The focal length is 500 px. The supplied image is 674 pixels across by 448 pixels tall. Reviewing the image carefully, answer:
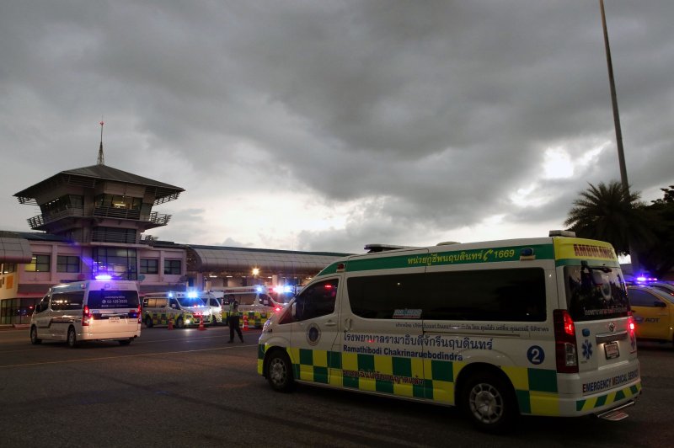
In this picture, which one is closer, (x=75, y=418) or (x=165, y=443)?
(x=165, y=443)

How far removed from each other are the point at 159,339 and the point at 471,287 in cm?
1761

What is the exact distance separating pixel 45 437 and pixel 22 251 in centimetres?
4937

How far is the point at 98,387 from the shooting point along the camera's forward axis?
30.6 ft

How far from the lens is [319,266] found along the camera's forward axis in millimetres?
68375

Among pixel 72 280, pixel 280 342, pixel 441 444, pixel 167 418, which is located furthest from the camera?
pixel 72 280

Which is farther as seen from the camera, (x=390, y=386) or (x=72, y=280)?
(x=72, y=280)

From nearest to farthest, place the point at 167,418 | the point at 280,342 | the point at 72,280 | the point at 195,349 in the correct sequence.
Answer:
the point at 167,418 → the point at 280,342 → the point at 195,349 → the point at 72,280

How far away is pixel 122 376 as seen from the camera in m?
10.6

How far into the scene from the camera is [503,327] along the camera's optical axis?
20.1 ft

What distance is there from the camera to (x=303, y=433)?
20.3 feet

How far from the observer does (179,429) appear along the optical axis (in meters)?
6.37

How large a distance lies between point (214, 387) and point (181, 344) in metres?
9.44

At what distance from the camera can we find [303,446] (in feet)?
18.4

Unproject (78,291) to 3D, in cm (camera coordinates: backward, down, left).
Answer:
(-1794, 243, 924)

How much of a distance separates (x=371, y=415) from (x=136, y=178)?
62132 mm

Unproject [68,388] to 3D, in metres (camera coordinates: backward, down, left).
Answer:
(-9.27, 3.04, 4.96)

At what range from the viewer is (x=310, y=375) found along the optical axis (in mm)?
8336

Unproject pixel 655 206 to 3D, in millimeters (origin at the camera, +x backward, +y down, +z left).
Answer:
(-37656, -1297, -23954)

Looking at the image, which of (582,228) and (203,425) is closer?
(203,425)

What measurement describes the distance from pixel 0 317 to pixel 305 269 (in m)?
34.6

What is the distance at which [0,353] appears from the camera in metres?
16.2

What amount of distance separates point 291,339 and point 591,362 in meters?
4.77
